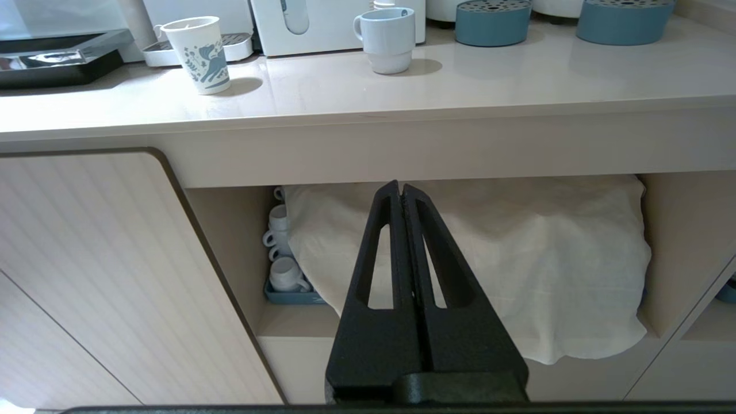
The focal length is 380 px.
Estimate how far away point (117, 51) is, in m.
0.670
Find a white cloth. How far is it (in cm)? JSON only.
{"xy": [548, 232], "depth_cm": 68.1}
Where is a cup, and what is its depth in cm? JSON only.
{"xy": [384, 29], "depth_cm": 49.4}
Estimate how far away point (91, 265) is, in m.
0.644
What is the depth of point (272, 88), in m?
0.534
